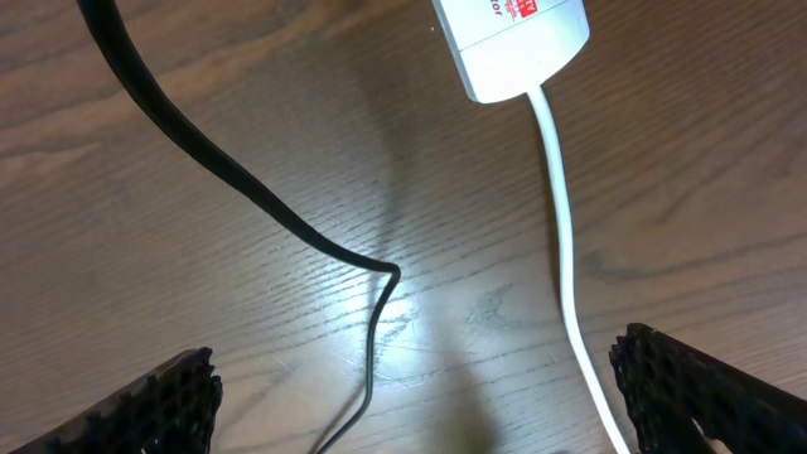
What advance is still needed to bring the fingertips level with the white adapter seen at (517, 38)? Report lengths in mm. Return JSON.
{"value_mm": 139}

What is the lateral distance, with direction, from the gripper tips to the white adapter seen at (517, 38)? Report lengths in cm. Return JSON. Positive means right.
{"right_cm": 5.4}

